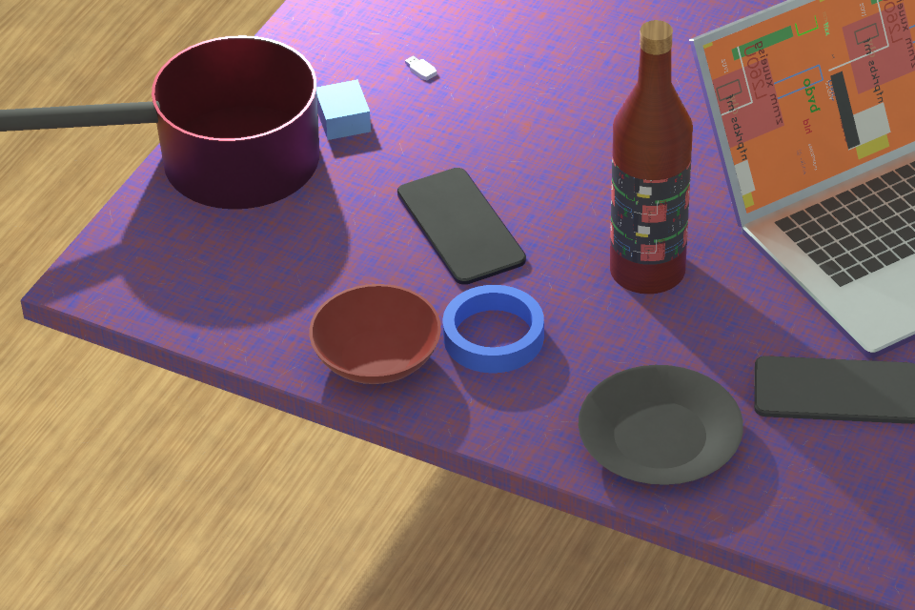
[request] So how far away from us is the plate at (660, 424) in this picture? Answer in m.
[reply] 2.5 m
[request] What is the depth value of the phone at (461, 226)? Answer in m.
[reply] 2.7 m
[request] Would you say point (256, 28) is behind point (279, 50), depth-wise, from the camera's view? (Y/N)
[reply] Y
